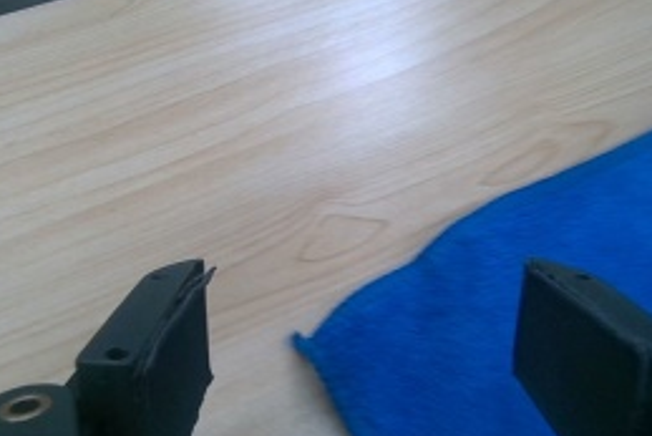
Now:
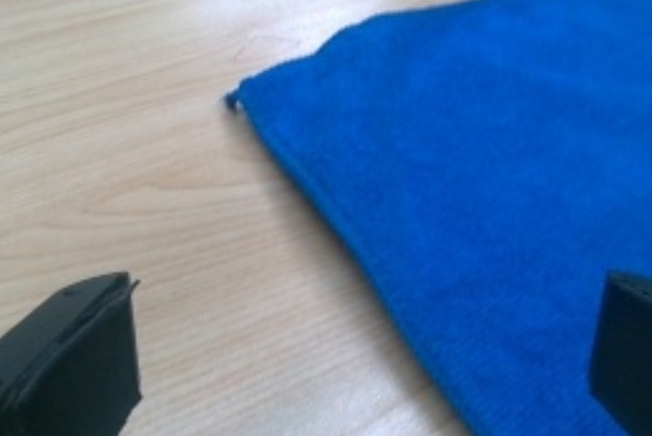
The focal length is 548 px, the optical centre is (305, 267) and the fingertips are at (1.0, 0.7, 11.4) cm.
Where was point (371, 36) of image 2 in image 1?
[491, 230]
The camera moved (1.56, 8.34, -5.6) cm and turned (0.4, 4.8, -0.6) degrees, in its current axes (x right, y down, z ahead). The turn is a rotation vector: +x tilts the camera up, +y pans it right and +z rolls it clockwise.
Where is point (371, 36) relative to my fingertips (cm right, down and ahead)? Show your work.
In image 1: (491, 230)
Lens distortion: small
Corrected for the turn = (491, 230) rotated by (-0.4, -4.8, 0.6) degrees = (441, 236)
Shift in y = 236 − 36 = 200 px
Pixels from centre = 236 − 267 = -31 px
Depth = (focal length × move down − pixels from centre × move ahead) / shift = (548 × 8.34 − (-31) × (-5.6)) / 200 = (4570.32 − 173.6) / 200 = 4396.72 / 200 = 22.0 cm
Right of the camera = (x − centre x) × depth / focal length = (371 − 305) × 22.0 / 548 = 2.6 cm
Down from the camera = (y − centre y) × depth / focal length = (36 − 267) × 22.0 / 548 = -9.3 cm
Offset = (right, down, depth) − fingertips = (2.6, -9.3, 22.0) − (1.0, 0.7, 11.4) = (1.6, -10.0, 10.6) cm
Between the fingers? no
